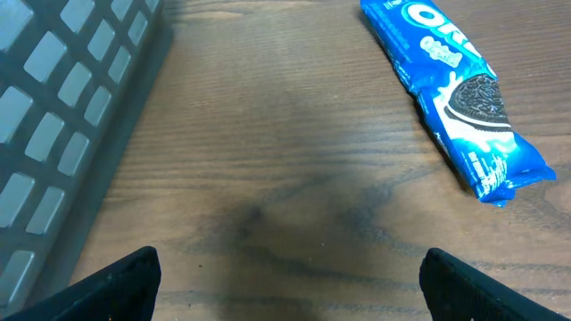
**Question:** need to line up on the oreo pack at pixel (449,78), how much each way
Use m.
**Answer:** right: 0.109 m / up: 0.037 m

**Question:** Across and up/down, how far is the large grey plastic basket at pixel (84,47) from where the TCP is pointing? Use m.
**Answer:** left: 0.120 m / up: 0.058 m

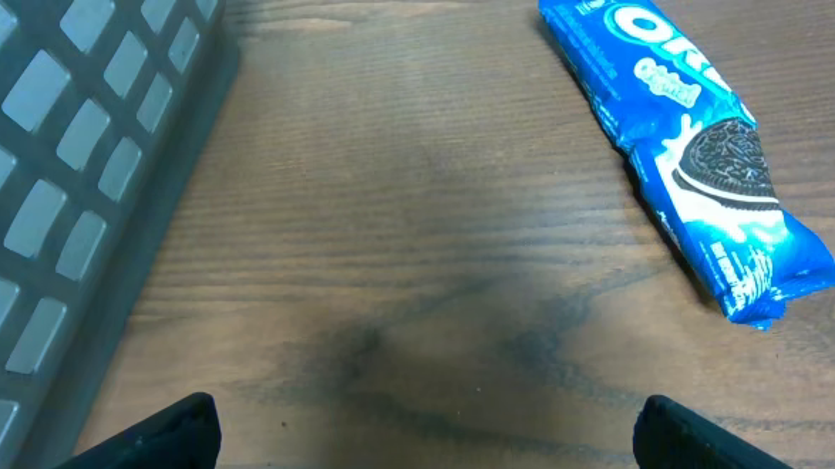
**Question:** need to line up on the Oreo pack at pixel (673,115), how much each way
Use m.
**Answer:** right: 0.108 m / up: 0.040 m

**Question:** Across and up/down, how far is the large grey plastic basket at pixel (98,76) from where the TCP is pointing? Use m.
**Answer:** left: 0.120 m / up: 0.058 m

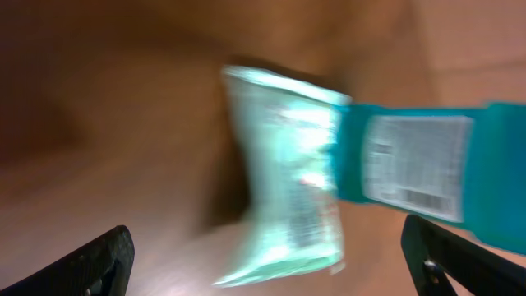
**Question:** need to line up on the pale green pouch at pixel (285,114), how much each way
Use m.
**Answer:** right: 0.016 m / up: 0.017 m

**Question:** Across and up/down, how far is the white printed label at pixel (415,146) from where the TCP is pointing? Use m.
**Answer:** right: 0.092 m / up: 0.005 m

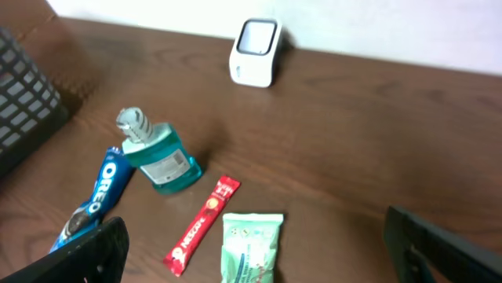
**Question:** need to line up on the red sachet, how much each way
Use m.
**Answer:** left: 0.101 m / down: 0.226 m

